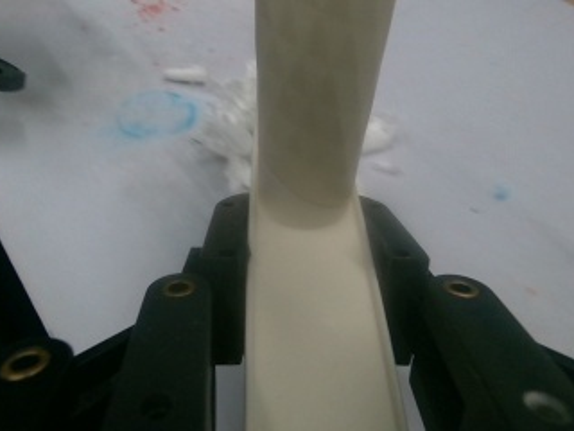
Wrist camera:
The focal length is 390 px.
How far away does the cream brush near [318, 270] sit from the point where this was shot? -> Looks like 8.5 centimeters.
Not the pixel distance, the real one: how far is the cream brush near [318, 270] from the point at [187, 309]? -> 3.1 centimeters
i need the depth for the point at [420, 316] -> 7.7 centimeters from the camera.
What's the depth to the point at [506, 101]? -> Its depth is about 28.0 centimeters.
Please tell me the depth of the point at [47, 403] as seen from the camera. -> It's roughly 4.9 centimeters from the lens.
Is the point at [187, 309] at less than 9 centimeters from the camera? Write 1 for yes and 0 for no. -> 1
